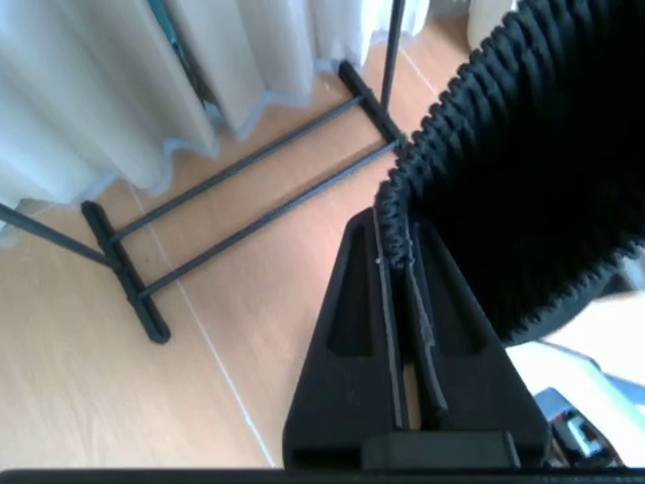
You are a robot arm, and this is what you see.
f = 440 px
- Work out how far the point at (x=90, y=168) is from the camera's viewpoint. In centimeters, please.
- 108.8 cm
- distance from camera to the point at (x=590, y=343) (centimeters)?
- 99.5 cm
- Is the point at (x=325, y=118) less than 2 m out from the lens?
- yes
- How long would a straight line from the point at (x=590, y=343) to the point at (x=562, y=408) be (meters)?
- 0.337 m
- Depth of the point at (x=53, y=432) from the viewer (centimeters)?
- 101.9 cm
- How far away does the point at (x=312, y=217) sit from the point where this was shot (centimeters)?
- 112.1 cm
